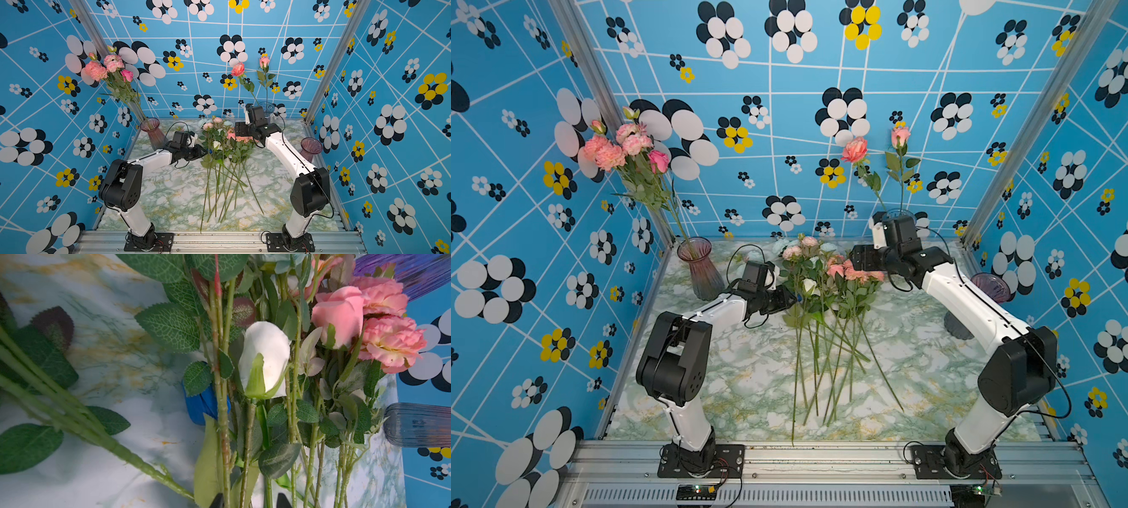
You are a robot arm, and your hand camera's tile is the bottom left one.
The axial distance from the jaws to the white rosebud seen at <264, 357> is 7.5 centimeters.
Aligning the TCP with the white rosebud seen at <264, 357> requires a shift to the right.
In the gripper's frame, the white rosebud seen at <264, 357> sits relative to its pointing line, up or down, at 5.3 centimeters up.
